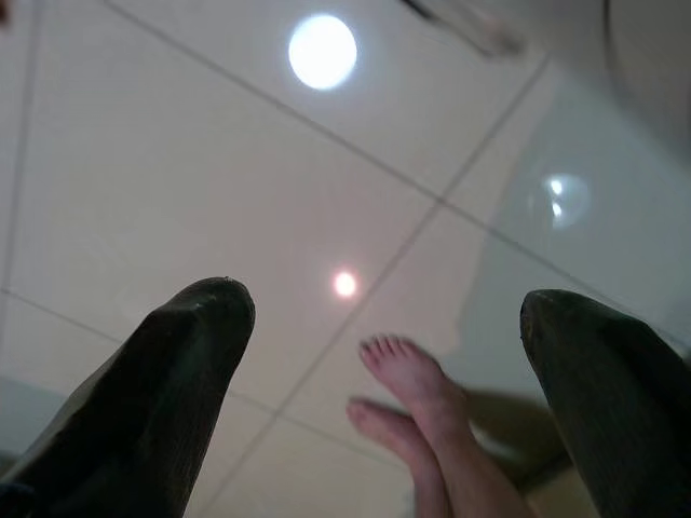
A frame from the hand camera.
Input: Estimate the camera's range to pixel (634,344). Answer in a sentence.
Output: It's roughly 7.0 centimeters from the lens.
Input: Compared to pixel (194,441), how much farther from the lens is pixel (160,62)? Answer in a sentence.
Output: Pixel (160,62) is farther by 51.7 centimeters.
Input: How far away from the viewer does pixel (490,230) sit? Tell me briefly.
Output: Depth: 65.7 centimeters.
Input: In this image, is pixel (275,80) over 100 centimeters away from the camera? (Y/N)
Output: N
